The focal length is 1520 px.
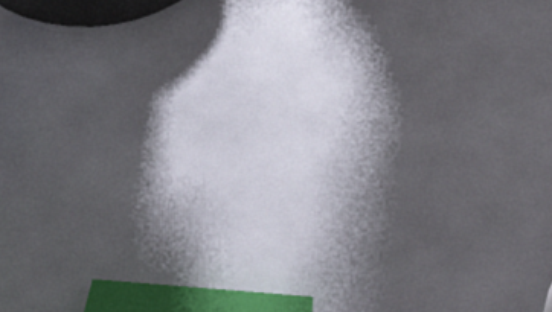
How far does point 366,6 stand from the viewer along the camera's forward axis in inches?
30.85

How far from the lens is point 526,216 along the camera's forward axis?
68.9 centimetres

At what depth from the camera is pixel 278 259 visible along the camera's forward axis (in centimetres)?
67.5

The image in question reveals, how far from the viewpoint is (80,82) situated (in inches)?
29.52

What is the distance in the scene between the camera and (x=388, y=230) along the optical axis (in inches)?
26.97

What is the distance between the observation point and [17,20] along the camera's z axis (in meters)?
0.780
